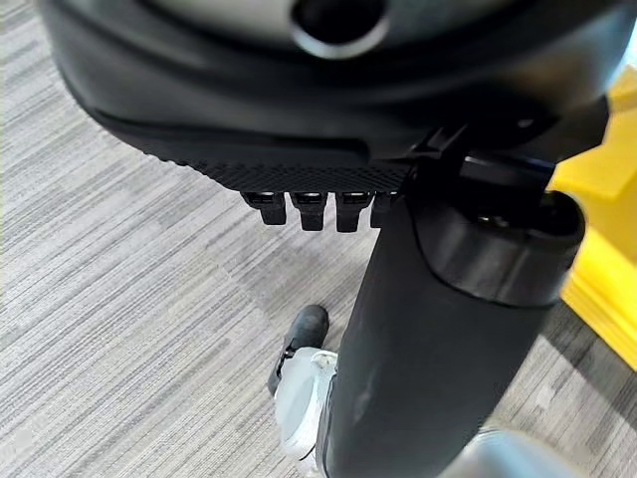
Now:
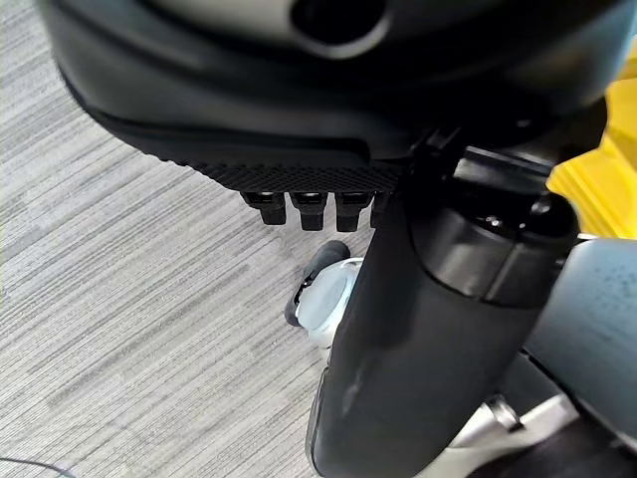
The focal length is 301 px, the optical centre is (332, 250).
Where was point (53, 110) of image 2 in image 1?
[34, 210]
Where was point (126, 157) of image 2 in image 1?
[105, 248]
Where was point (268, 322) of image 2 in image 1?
[252, 397]
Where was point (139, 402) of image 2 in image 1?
out of view
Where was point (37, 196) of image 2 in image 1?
[16, 294]
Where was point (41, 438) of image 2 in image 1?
out of view
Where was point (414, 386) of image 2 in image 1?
on the gripper
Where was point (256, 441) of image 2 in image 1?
out of view
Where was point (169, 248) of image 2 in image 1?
[148, 332]
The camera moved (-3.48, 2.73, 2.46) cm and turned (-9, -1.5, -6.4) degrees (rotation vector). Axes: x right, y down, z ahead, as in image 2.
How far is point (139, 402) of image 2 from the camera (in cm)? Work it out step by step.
Match in image 1: out of view, so can't triangulate
Estimated depth ~ 53.8 cm
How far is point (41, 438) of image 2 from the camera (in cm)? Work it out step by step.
Match in image 1: out of view, so can't triangulate
Estimated depth ~ 52.6 cm
